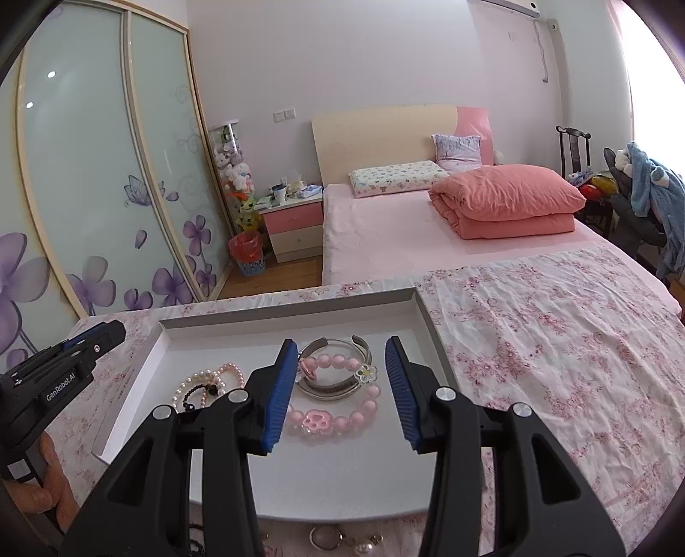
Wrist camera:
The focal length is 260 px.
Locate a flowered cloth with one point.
(557, 343)
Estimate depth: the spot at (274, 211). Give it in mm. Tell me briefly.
Somewhere near 1795 millimetres.
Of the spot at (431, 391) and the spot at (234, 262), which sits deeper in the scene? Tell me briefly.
The spot at (234, 262) sits farther back.
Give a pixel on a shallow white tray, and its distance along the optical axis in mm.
(141, 377), 226 millimetres
